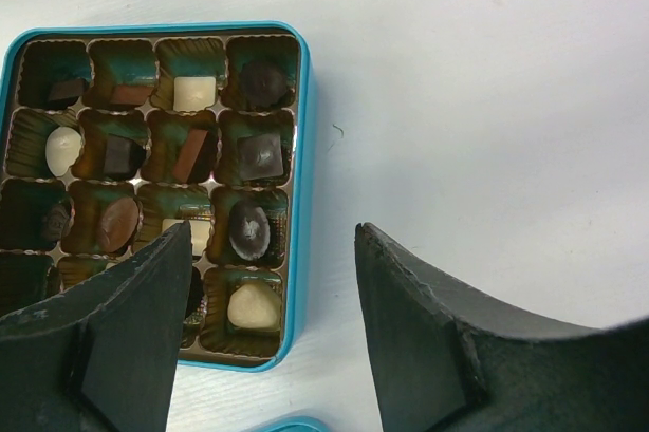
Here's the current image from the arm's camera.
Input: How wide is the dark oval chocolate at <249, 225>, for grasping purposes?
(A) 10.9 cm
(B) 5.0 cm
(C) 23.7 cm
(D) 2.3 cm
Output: (D)
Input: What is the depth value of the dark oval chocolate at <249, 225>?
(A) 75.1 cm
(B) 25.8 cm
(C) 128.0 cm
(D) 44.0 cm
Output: (B)
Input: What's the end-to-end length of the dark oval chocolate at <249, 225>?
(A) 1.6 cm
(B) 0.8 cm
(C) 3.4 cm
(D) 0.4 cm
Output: (C)
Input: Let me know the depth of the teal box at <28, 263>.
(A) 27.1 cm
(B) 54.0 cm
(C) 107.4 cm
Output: (A)
